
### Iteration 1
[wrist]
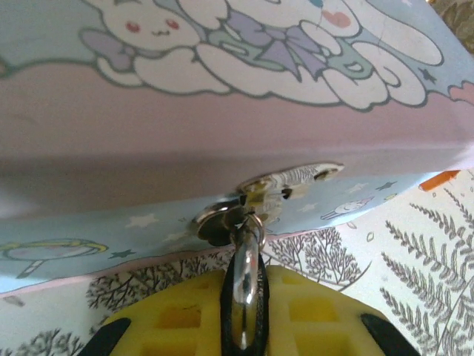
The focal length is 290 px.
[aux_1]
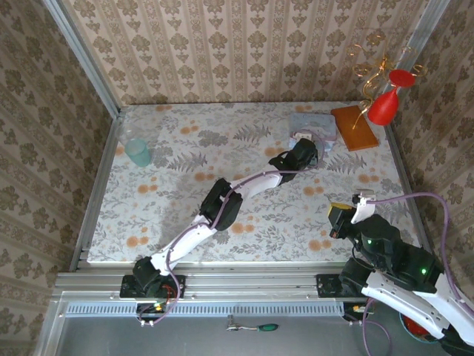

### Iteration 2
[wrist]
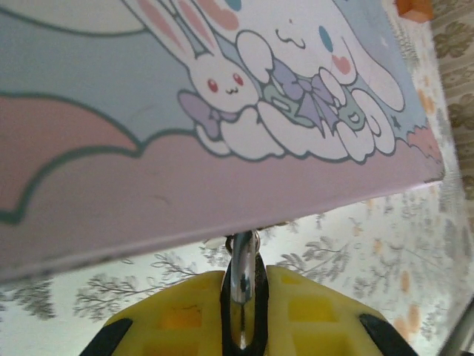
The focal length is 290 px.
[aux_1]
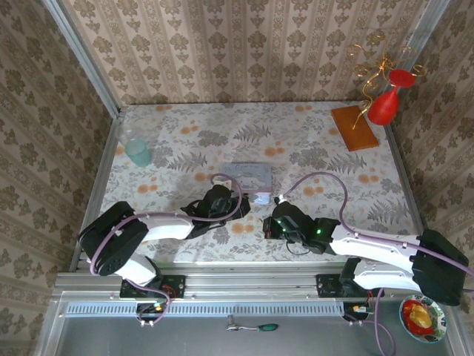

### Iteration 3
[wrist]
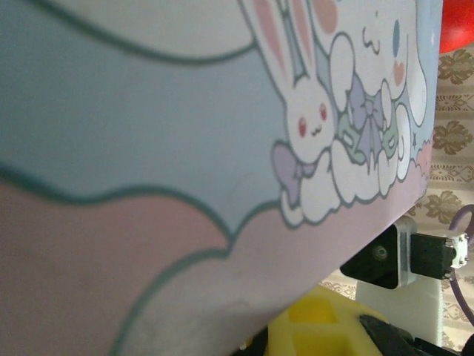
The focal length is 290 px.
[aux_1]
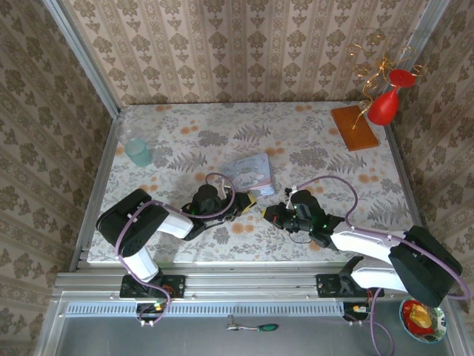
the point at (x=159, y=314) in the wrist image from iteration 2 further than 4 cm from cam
yes
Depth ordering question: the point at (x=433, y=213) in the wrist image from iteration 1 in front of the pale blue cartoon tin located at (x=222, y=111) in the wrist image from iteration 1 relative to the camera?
no
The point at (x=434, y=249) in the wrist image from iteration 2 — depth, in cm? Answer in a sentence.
The camera sees the point at (x=434, y=249) in the wrist image from iteration 2 at a depth of 36.4 cm.
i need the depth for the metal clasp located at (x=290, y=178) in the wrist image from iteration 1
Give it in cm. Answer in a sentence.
The metal clasp located at (x=290, y=178) in the wrist image from iteration 1 sits 5.8 cm from the camera.
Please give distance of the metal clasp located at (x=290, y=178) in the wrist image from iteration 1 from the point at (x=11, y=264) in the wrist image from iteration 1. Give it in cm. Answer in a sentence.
In the real scene, the metal clasp located at (x=290, y=178) in the wrist image from iteration 1 and the point at (x=11, y=264) in the wrist image from iteration 1 are separated by 6.1 cm, point to point.
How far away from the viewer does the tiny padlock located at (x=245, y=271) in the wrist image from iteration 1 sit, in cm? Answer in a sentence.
The distance between the lens and the tiny padlock located at (x=245, y=271) in the wrist image from iteration 1 is 6.3 cm.
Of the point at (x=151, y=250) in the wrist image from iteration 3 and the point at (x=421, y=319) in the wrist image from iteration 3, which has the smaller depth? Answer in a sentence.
In the depth comparison of the point at (x=151, y=250) in the wrist image from iteration 3 and the point at (x=421, y=319) in the wrist image from iteration 3, the closer one is the point at (x=151, y=250) in the wrist image from iteration 3.
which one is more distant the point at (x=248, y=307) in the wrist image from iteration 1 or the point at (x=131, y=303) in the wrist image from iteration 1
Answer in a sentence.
Out of the point at (x=248, y=307) in the wrist image from iteration 1 and the point at (x=131, y=303) in the wrist image from iteration 1, the one further from the camera is the point at (x=131, y=303) in the wrist image from iteration 1.
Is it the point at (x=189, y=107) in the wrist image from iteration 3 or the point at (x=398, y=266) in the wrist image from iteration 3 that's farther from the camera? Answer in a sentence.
Comparing the point at (x=189, y=107) in the wrist image from iteration 3 with the point at (x=398, y=266) in the wrist image from iteration 3, the object at greater depth is the point at (x=398, y=266) in the wrist image from iteration 3.
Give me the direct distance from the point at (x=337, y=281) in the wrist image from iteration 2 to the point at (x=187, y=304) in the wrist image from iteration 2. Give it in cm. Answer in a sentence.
A string stretched from the point at (x=337, y=281) in the wrist image from iteration 2 to the point at (x=187, y=304) in the wrist image from iteration 2 would measure 17.6 cm.
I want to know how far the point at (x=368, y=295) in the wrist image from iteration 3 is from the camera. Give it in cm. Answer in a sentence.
Judging by eye, the point at (x=368, y=295) in the wrist image from iteration 3 is 18.4 cm from the camera.
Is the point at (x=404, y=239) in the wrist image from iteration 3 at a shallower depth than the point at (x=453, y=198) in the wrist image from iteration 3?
yes
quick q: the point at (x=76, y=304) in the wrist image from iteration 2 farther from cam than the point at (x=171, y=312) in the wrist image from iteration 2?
yes
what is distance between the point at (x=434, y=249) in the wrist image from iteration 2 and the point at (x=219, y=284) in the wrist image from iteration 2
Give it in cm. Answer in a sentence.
The distance from the point at (x=434, y=249) in the wrist image from iteration 2 to the point at (x=219, y=284) in the wrist image from iteration 2 is 38.6 cm.
